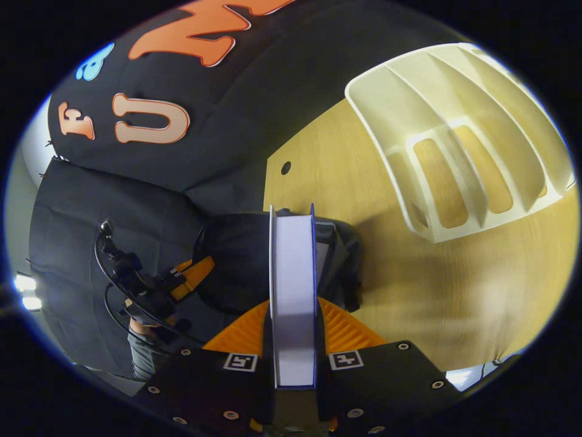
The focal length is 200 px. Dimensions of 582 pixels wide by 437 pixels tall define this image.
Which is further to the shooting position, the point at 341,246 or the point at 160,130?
the point at 160,130

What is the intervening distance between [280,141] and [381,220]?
0.544 m

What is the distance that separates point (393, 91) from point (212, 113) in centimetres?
52.3

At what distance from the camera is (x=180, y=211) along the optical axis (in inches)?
36.78

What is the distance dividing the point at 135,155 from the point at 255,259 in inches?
29.73

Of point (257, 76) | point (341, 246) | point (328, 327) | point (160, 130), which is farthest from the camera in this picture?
point (160, 130)

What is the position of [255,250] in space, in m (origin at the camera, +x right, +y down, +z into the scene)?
(-0.064, 0.065, 0.344)

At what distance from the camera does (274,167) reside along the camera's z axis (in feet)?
2.494

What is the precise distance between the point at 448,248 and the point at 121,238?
4.006 feet

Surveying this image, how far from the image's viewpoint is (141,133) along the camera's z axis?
0.483 meters

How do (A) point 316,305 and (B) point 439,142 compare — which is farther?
(B) point 439,142

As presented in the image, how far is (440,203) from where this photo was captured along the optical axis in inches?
9.53

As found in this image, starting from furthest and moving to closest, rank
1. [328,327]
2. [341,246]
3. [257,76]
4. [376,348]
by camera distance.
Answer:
[257,76] > [341,246] > [328,327] > [376,348]

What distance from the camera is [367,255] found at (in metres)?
0.346

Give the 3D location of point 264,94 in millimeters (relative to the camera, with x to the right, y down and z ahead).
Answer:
(-74, -409, 458)

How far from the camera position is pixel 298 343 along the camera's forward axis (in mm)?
112

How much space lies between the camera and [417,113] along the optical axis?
22.6 centimetres

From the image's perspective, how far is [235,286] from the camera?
33.6 centimetres

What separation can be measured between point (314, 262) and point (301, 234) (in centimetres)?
2.6

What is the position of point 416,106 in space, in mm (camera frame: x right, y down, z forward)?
(200, -203, 212)

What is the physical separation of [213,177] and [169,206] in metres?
0.299

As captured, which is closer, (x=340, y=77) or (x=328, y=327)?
(x=328, y=327)

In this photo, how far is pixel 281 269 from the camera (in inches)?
5.30
